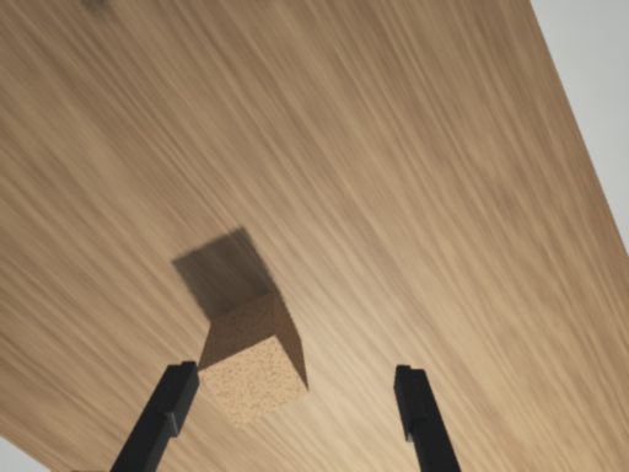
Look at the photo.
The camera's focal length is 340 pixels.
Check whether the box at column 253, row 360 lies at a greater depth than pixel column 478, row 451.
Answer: nope
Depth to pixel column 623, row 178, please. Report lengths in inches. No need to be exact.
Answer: 44
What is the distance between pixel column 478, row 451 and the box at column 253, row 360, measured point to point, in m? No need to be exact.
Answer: 0.37
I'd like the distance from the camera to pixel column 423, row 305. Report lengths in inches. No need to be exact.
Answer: 15
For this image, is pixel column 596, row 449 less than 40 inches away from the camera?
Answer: yep
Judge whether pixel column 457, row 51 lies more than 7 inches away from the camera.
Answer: yep
